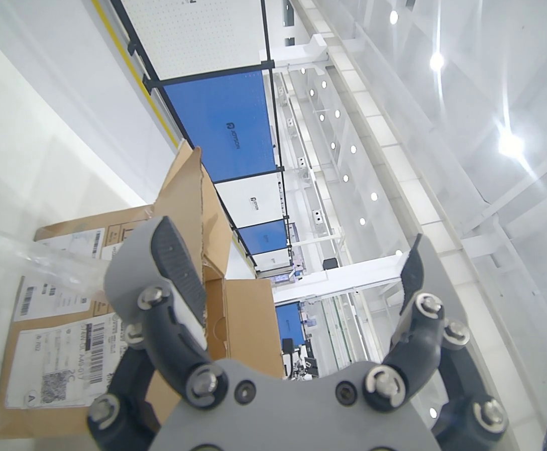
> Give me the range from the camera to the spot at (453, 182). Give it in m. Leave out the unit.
4.43
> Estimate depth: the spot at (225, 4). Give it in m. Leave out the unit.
1.78
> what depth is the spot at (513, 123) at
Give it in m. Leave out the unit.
3.24
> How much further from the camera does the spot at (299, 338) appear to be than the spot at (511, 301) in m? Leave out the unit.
2.44
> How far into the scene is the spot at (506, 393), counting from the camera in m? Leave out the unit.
3.50
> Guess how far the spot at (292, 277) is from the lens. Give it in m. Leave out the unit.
6.36
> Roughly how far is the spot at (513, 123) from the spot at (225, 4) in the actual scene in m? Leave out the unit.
4.39
